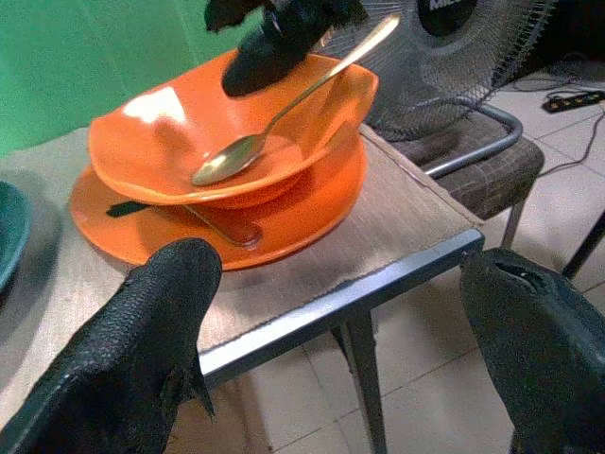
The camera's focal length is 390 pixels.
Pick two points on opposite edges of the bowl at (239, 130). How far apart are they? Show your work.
True size: about 16.8 cm
Endpoints: (115, 191), (366, 69)
Size in the image = sqrt((366 - 115)^2 + (191 - 69)^2) = 279 px
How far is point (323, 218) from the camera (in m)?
0.226
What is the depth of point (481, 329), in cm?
9.0
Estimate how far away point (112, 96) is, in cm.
41.1
